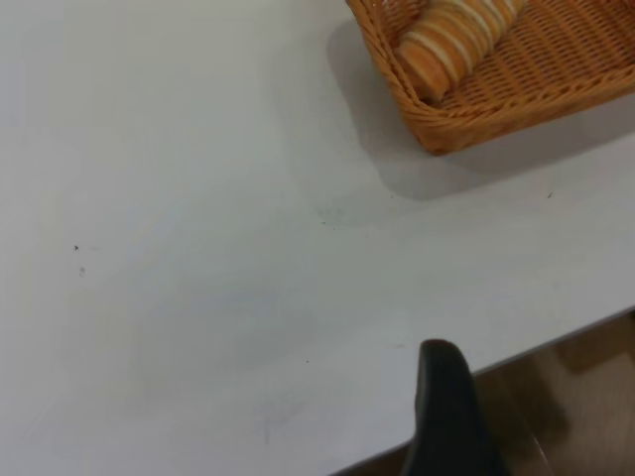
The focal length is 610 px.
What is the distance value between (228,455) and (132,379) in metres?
0.081

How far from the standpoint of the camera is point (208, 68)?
0.523 m

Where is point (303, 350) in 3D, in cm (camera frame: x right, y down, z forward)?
(-1.4, 6.8, 39.3)

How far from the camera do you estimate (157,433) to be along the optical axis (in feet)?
1.222

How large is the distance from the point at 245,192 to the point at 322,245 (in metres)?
0.075

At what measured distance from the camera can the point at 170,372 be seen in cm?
39.1

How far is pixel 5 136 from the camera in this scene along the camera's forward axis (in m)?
0.495

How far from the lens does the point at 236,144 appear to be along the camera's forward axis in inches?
18.93

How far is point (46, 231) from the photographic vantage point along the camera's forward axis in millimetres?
450

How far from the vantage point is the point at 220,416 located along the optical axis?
37.5 centimetres

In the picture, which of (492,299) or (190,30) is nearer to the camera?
(492,299)

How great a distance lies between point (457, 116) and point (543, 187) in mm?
95

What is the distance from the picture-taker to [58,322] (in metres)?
0.414

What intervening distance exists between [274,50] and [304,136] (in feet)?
0.331

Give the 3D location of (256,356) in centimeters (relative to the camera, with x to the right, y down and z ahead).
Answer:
(-4.4, 7.2, 39.3)

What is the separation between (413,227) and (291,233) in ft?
0.287

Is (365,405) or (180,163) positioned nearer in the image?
(365,405)

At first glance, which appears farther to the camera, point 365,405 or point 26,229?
point 26,229

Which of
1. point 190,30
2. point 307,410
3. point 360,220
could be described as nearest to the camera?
point 307,410

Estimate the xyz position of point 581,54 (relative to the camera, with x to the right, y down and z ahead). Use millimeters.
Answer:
(214, -159, 510)

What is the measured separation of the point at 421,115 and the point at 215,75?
0.205 m

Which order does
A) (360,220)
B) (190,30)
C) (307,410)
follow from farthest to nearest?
(190,30) > (360,220) > (307,410)

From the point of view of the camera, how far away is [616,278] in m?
0.411
